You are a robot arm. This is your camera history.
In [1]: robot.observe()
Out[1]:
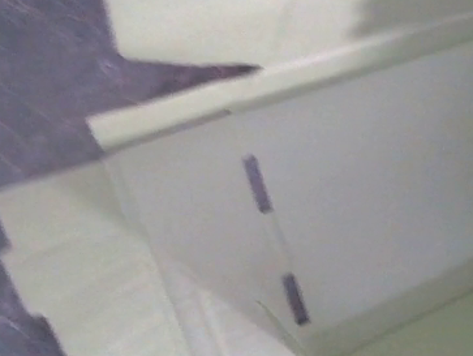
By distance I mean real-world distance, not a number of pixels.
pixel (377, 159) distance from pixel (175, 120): 0.078 m
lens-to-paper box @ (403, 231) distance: 0.197 m
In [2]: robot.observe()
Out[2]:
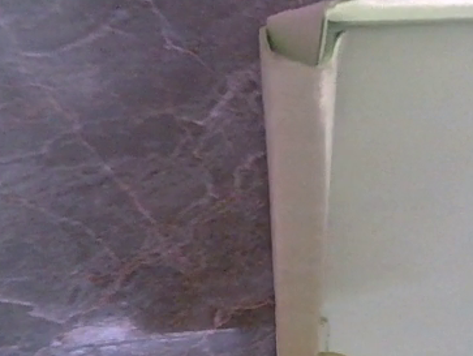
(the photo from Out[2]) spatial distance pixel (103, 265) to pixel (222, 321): 0.027 m
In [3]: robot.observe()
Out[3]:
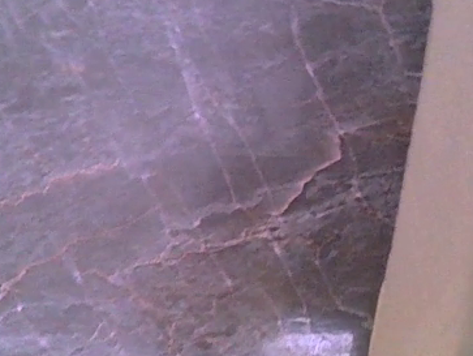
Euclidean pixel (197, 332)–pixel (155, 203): 0.029 m
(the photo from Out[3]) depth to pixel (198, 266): 0.102 m
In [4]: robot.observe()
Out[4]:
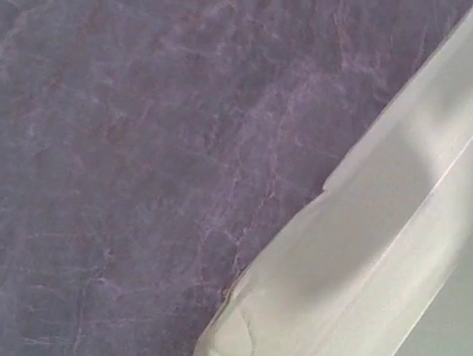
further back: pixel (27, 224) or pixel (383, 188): Pixel (27, 224)
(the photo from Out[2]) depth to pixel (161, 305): 0.105 m
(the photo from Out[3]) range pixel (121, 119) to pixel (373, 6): 0.049 m
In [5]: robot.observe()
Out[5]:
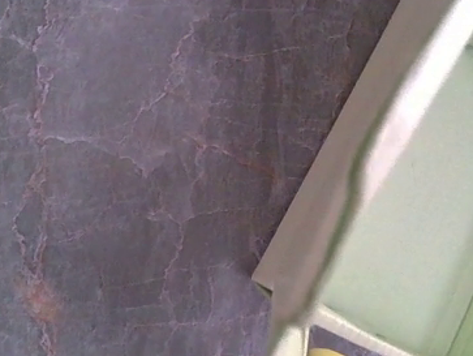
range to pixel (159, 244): 0.207 m
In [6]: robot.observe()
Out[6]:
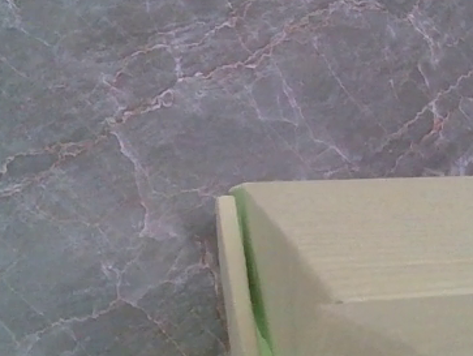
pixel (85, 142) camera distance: 0.190 m
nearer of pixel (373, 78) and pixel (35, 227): Pixel (35, 227)
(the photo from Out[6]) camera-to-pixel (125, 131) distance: 0.194 m
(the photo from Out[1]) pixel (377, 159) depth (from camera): 0.194 m
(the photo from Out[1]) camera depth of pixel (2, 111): 0.167 m
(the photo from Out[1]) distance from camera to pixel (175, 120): 0.175 m
